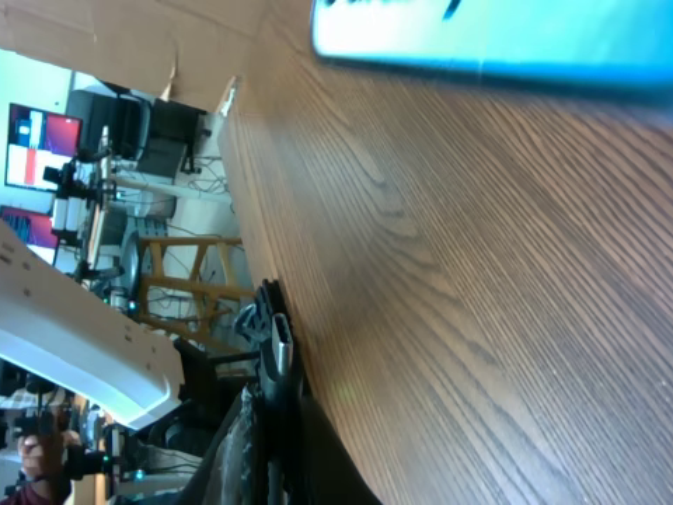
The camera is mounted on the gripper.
<question>Who's closer to the camera, the spot at pixel (331, 119) or the spot at pixel (173, 218)?</question>
<answer>the spot at pixel (331, 119)</answer>
<question>Who's closer to the camera, the spot at pixel (571, 204) or the spot at pixel (37, 215)?</question>
<answer>the spot at pixel (571, 204)</answer>
<question>Who's closer to the camera, the spot at pixel (439, 296) or the spot at pixel (202, 239)?</question>
<answer>the spot at pixel (439, 296)</answer>
<question>how far the spot at pixel (439, 296) from the spot at pixel (571, 204)
In m, please.</question>
<answer>0.11 m</answer>
<question>In this picture, how far from the camera is the spot at pixel (87, 149)? In m, please.</question>
<answer>2.67 m</answer>
<question>How far is the spot at pixel (87, 149) from the spot at pixel (37, 215)? In m, please.</question>
<answer>0.51 m</answer>
